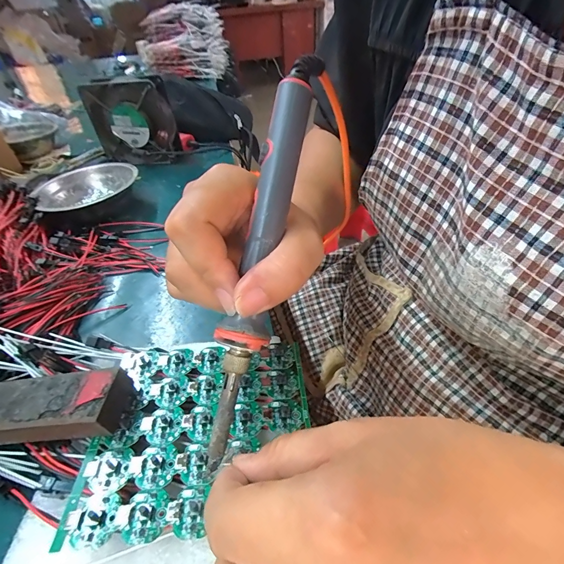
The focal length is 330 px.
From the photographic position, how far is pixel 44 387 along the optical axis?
0.625 feet

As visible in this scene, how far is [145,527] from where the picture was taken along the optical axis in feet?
0.487

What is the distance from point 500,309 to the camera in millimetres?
161

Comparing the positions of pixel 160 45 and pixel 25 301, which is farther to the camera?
pixel 160 45

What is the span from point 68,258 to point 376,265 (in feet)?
1.055

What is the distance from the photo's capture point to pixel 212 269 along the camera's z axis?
0.149 metres

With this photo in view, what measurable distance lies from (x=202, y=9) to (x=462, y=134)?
117.9 cm

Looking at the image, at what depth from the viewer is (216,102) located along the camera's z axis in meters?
0.553

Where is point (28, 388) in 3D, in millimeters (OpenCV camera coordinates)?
(-150, 63, 194)

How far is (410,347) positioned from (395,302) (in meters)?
0.040

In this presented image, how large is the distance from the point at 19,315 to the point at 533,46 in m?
0.368

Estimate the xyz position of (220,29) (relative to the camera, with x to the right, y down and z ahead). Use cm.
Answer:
(-19.9, -81.4, 106.0)

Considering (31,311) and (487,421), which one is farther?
(31,311)

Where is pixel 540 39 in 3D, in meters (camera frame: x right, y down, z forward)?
(0.103, -0.096, 0.131)

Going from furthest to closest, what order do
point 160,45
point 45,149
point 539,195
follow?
point 160,45
point 45,149
point 539,195

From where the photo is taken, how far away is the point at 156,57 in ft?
3.139

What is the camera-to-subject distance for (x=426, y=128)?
18.9 centimetres

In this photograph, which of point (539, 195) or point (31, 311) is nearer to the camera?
point (539, 195)

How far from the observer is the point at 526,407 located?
0.667 ft

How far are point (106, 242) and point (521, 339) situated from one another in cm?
38.1

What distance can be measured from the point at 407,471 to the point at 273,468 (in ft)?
0.202

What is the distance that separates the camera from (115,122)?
0.501 metres

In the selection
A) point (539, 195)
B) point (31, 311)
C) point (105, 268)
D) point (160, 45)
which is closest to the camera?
point (539, 195)
